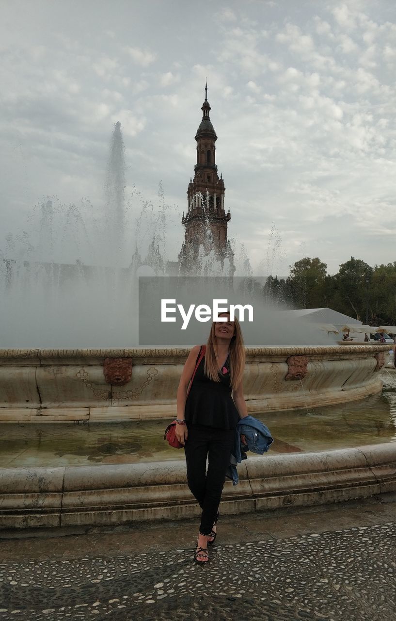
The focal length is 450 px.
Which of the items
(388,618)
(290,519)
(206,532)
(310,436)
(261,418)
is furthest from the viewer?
(261,418)

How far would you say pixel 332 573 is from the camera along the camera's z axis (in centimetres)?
233

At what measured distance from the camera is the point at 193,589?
2197 mm

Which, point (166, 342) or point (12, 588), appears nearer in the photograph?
point (12, 588)

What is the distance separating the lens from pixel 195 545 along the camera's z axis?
8.77 ft

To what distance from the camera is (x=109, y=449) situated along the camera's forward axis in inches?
170

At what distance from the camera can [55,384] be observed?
539 cm

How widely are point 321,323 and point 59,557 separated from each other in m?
25.7

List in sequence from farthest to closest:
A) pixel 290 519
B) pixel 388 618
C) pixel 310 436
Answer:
1. pixel 310 436
2. pixel 290 519
3. pixel 388 618

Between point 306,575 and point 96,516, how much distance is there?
4.42 feet

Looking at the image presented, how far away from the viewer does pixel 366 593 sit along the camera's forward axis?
2164 millimetres

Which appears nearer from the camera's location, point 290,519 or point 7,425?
point 290,519

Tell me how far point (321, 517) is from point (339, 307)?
65864 mm

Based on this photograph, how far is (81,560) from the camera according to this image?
8.20ft

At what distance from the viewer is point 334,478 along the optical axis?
3.38 m

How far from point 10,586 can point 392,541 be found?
2141 millimetres

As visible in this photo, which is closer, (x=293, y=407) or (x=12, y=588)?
(x=12, y=588)

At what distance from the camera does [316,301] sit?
229 ft

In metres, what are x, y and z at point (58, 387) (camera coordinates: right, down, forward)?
(-1.68, 0.93, 5.42)

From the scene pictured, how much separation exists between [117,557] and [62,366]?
3.15m

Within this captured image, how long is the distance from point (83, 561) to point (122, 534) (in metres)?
0.37

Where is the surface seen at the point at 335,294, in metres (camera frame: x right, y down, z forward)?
(20.06, -2.30, 65.69)

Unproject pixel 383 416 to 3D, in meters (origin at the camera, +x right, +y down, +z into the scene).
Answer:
(2.59, 1.48, 6.30)
